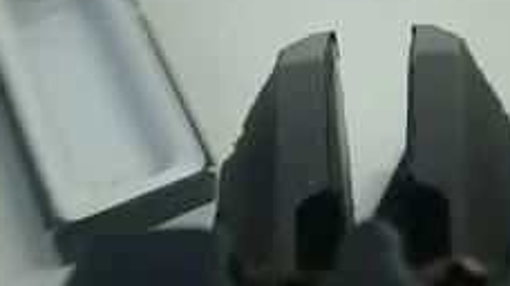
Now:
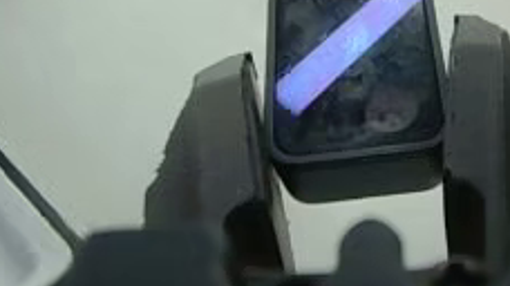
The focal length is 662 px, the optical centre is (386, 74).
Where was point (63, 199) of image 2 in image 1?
[191, 110]
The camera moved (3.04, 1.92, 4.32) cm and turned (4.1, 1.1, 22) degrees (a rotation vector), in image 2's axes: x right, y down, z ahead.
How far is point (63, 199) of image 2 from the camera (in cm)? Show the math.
Same point in image 1: (191, 110)
Lens distortion: small
Corrected for the turn = (191, 110) rotated by (-4.1, -1.1, -22) degrees = (213, 231)
Parallax in x = 213 - 63 = 150 px
Pixels from centre = 213 - 386 = -173 px
Depth = (focal length * move right - pixels from centre * move ahead) / parallax = (662 * 3.04 - (-173) * 4.32) / 150 = (2012.48 - (-747.36)) / 150 = 2759.84 / 150 = 18.4 cm
